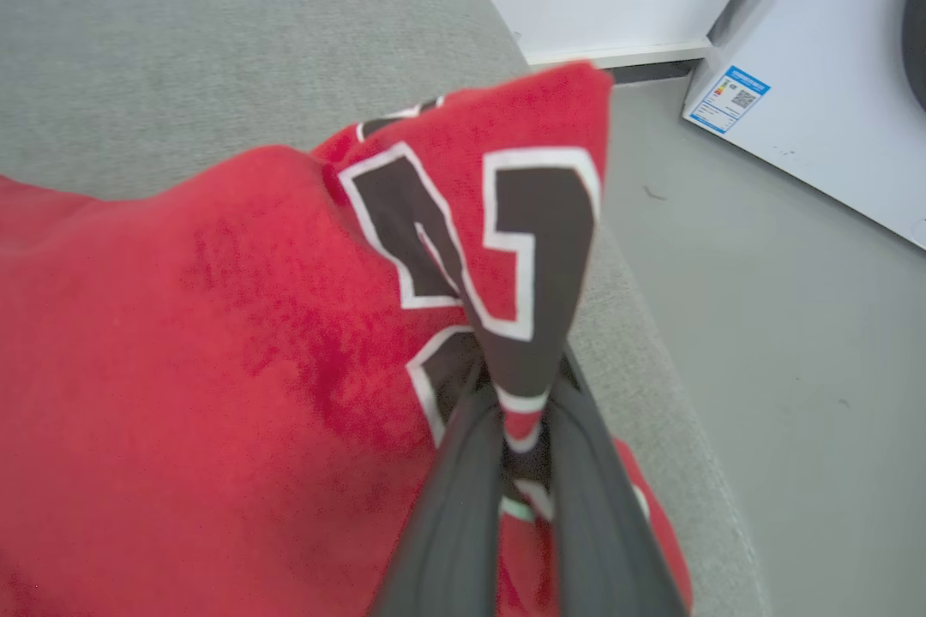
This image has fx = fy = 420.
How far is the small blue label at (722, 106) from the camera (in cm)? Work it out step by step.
Real size: about 11.0 cm
Endpoints: (705, 125), (751, 76)
Apparent size = sqrt((751 - 705)^2 + (125 - 76)^2) = 67 px
Depth = focal length * real size / apparent size = 420 * 11.0 / 67 = 69.0 cm
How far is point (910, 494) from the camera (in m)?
0.652
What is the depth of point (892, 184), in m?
0.738
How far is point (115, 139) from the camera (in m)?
0.156
